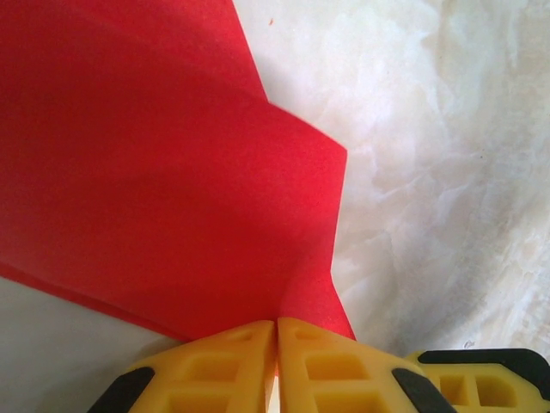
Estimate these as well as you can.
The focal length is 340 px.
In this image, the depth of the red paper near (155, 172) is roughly 6.2 cm.
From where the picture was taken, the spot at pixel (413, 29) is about 9.3 cm away.
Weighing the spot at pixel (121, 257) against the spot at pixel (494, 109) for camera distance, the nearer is the spot at pixel (121, 257).
